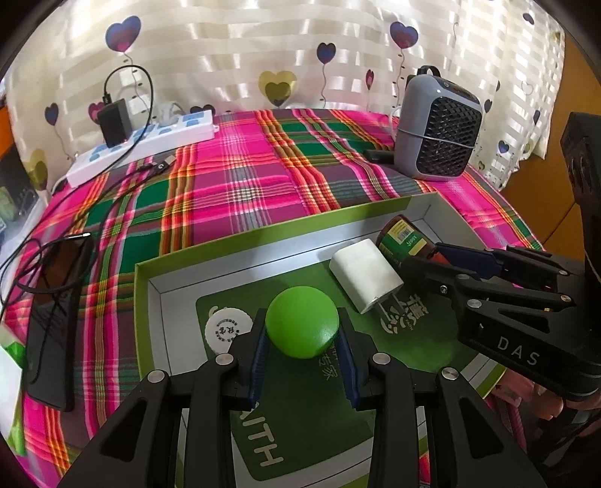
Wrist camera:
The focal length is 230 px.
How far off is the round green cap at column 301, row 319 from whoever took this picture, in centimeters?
9.7
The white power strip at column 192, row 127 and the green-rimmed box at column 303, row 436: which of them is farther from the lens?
white power strip
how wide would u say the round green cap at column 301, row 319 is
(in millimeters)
32
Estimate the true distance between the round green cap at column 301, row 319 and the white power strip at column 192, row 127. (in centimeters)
29.2
